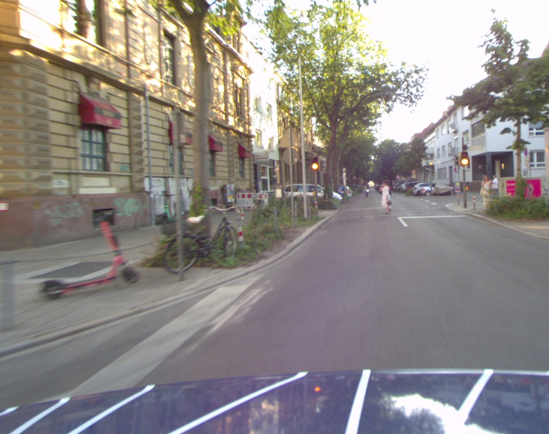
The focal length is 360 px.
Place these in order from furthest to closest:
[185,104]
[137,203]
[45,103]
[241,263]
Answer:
[185,104] → [137,203] → [45,103] → [241,263]

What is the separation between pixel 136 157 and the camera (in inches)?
578

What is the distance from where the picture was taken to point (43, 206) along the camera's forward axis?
36.1 ft

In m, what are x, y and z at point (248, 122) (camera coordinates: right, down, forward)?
(-1.47, -6.77, 26.52)

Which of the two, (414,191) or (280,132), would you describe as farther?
(414,191)

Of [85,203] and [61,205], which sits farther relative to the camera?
[85,203]

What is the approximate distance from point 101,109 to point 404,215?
41.6 ft

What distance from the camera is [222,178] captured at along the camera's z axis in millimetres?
22284

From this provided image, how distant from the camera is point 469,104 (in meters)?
12.5

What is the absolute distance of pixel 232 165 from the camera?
2320 centimetres

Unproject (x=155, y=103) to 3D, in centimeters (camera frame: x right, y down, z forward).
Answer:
(-444, -461, 1587)

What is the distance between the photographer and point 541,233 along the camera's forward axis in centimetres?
924

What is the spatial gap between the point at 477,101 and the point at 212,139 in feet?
43.5

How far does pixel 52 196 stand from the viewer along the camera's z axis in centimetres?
1156

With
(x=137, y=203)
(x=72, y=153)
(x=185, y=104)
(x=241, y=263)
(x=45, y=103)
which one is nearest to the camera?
(x=241, y=263)

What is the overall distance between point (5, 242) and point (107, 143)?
421 cm

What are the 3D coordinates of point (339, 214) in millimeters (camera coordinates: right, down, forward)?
(3914, -130, 20563)

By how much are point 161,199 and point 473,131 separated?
32.8m

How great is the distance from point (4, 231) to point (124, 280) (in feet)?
18.9

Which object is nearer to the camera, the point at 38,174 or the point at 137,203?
the point at 38,174

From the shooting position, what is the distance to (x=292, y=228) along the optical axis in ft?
43.8

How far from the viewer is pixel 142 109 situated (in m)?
15.2

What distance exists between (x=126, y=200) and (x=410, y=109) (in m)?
17.7
